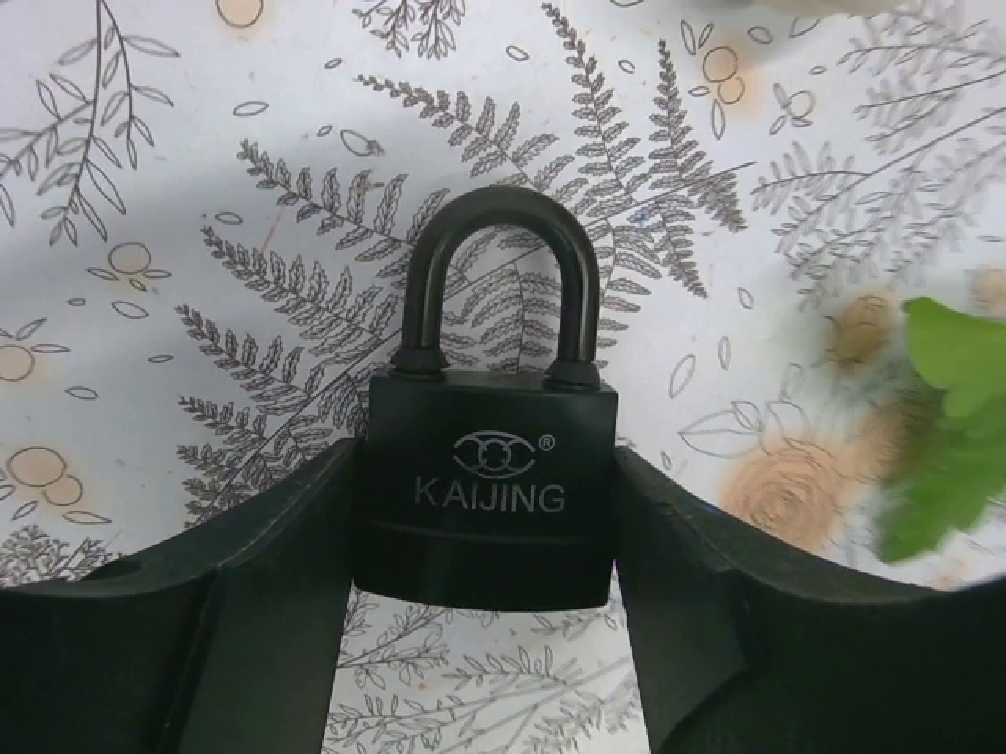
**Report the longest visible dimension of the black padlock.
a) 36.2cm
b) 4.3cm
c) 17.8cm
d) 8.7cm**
d

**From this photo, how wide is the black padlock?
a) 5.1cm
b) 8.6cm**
a

